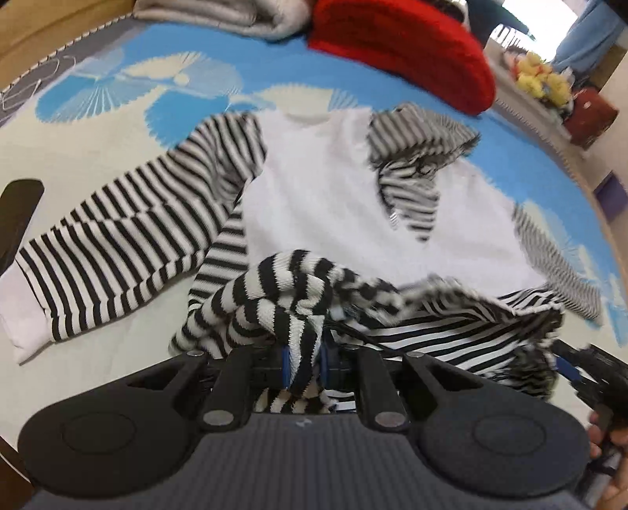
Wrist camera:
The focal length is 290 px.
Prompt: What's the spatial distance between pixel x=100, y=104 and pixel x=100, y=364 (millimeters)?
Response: Approx. 418 mm

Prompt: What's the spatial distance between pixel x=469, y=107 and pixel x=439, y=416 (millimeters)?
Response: Approx. 923 mm

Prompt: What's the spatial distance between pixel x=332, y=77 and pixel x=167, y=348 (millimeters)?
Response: Approx. 600 mm

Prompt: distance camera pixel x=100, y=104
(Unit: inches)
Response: Approx. 13.5 in

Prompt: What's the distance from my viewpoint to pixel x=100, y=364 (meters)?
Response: Approx. 0.187 m

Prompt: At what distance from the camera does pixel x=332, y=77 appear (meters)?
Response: Approx. 0.543 m

